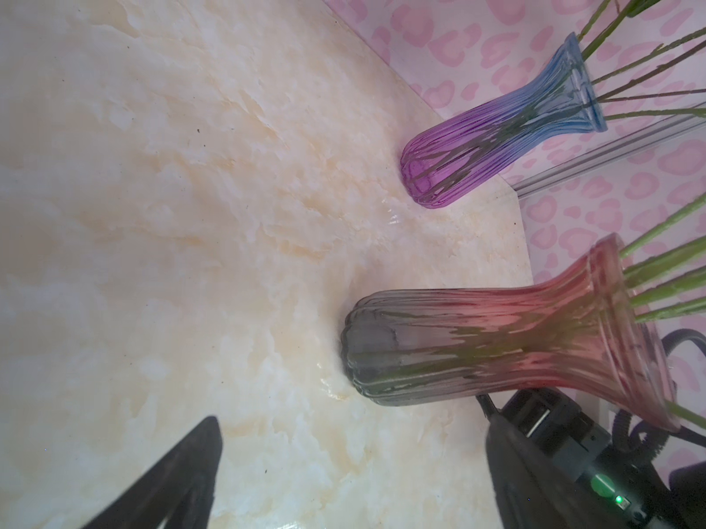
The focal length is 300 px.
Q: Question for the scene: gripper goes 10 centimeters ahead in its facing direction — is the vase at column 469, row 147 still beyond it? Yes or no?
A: yes
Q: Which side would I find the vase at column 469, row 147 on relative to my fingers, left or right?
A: The answer is right.
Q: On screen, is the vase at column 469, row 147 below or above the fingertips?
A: In the photo, the vase at column 469, row 147 is above the fingertips.
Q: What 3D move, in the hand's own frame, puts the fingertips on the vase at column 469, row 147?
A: You'd move 15.5 centimeters to the right, 4.3 centimeters up and 33.4 centimeters forward.
